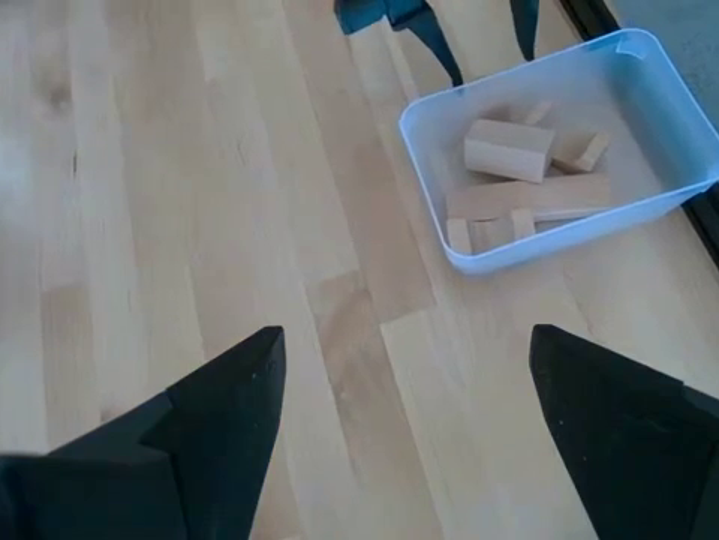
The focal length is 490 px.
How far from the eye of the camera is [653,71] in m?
0.34

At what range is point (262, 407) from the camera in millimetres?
86

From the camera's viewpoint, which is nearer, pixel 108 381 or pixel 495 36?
pixel 108 381

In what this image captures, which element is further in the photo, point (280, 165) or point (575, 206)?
point (280, 165)

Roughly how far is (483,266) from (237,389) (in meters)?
0.28

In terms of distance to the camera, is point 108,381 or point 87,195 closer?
point 108,381

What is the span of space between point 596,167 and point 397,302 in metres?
0.18

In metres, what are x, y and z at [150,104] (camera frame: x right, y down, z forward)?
(-0.205, -0.163, 0.479)

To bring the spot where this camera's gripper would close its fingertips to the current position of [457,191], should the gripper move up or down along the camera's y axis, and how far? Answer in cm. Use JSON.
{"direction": "up", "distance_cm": 8.0}

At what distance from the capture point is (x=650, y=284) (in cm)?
34.0

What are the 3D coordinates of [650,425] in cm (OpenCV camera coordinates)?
(4.3, 2.3, 7.1)

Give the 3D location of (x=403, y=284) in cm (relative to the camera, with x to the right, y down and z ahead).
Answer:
(3.4, 1.1, 37.5)

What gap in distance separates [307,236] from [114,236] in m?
0.18

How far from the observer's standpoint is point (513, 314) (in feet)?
1.16

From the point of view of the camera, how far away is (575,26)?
415 mm

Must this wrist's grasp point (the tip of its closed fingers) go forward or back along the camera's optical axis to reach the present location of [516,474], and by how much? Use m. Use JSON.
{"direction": "forward", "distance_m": 0.210}

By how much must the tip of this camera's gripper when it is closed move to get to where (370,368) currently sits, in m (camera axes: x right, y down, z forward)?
(-0.004, 0.054, 0.250)

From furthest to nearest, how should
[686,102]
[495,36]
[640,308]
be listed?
[495,36] > [640,308] > [686,102]

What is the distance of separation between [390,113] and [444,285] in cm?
16.4

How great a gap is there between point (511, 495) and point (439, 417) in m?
0.07

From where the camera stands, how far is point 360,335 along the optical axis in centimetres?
36.9

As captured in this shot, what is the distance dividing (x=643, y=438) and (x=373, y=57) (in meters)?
0.44

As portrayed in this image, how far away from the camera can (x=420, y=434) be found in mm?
339

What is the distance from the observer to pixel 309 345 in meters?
0.37

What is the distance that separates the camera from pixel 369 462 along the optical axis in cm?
33.9

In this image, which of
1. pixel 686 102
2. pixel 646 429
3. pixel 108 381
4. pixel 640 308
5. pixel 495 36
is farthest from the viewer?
pixel 495 36

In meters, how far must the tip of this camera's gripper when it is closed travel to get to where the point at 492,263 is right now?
0.24
